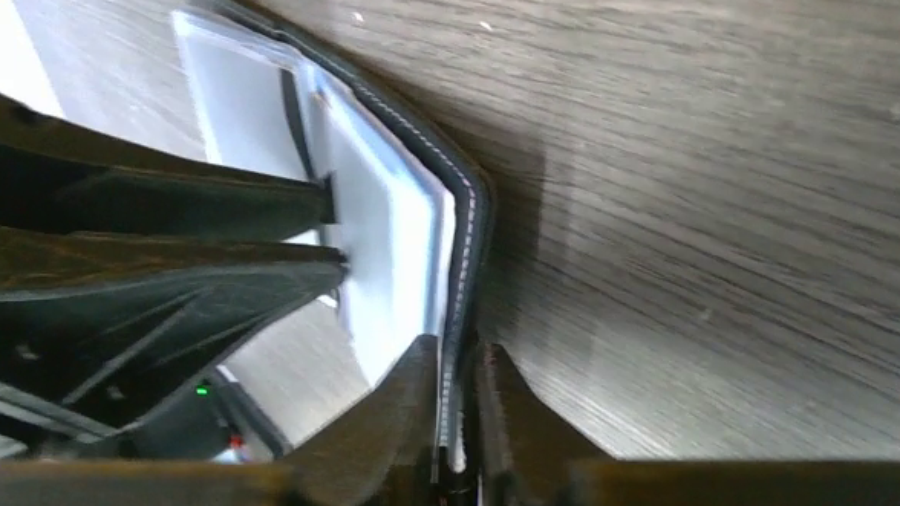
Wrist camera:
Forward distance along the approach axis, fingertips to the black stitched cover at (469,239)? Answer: 1.0 cm
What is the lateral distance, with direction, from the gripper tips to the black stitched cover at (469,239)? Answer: right 0.3 cm
